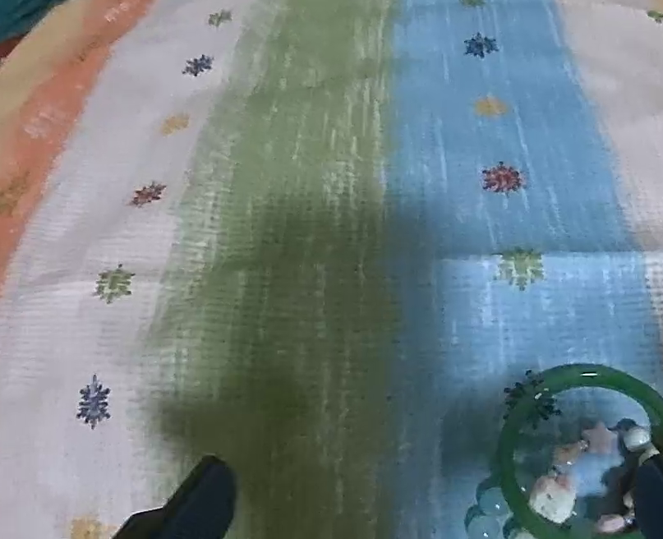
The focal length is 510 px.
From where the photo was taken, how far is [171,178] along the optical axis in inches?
10.52

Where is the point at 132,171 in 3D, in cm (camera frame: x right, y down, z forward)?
(-11.8, -5.8, 27.7)

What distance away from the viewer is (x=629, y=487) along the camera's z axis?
0.149 meters

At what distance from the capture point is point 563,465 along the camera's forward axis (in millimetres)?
158

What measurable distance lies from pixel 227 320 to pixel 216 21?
0.258m

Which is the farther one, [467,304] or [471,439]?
[467,304]

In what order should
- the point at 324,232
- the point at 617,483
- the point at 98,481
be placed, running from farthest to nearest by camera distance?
1. the point at 324,232
2. the point at 98,481
3. the point at 617,483

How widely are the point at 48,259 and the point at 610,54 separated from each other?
14.37 inches

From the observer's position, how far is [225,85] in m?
0.306

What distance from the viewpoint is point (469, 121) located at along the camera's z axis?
0.259 meters

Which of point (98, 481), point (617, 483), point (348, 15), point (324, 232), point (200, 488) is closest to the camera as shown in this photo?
point (200, 488)

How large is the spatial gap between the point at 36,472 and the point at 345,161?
0.699 feet

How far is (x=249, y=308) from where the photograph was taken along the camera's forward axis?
0.216 meters

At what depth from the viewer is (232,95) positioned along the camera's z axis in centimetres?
29.8

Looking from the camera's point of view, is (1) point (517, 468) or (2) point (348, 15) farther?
(2) point (348, 15)

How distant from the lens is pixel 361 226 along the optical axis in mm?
231

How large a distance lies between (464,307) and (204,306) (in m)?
0.113

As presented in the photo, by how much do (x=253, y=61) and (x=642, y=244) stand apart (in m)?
0.260

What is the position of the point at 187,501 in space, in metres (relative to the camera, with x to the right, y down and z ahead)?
(-0.032, 0.047, 0.095)

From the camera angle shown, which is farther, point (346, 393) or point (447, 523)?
point (346, 393)

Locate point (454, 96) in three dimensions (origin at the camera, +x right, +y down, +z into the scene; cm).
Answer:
(6.6, -10.0, 27.1)

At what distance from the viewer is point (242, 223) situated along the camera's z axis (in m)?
0.243

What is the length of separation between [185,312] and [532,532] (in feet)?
0.549
